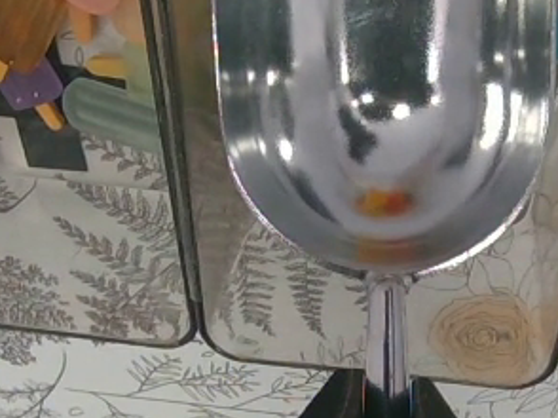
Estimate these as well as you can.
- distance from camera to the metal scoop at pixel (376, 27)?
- Roughly 12.0 centimetres.
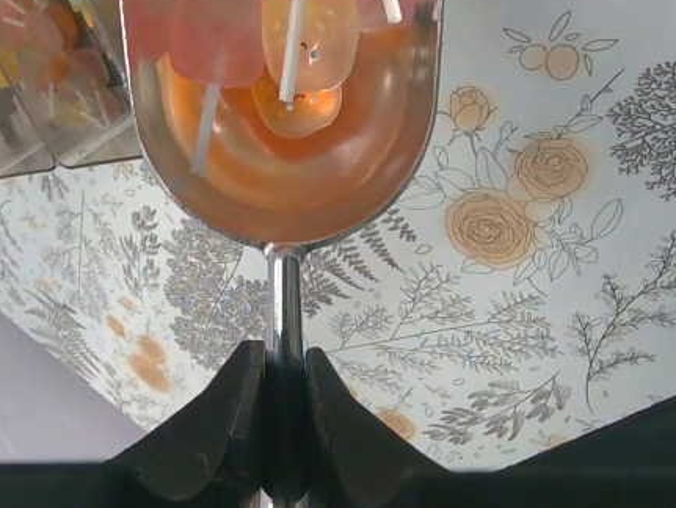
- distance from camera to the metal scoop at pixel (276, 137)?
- Roughly 12.3 centimetres.
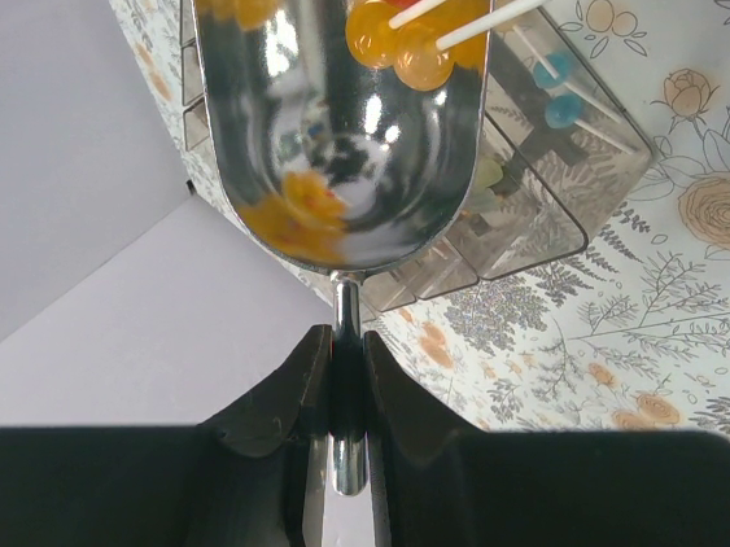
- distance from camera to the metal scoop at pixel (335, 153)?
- Roughly 12.3 centimetres.
